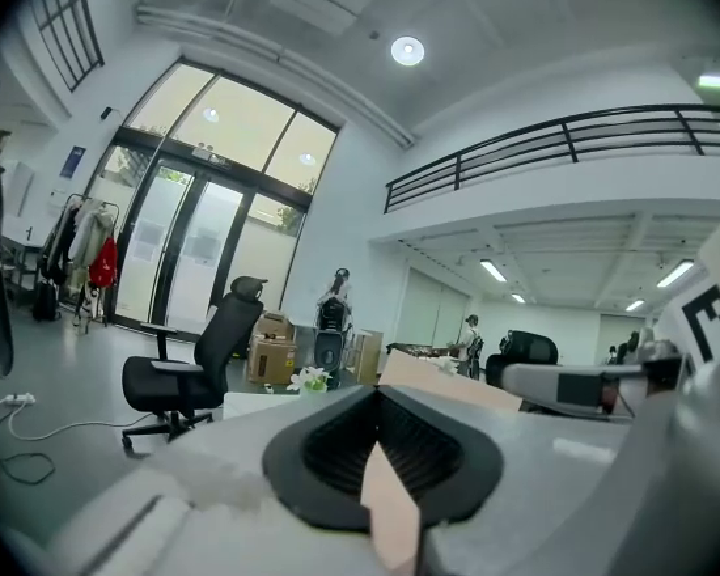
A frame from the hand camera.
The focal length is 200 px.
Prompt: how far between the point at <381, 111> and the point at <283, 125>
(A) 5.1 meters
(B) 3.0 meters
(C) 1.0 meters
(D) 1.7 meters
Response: D

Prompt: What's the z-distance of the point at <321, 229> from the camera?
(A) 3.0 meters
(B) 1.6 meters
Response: A

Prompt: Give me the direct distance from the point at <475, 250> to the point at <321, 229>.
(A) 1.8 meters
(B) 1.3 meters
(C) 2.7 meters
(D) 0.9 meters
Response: C

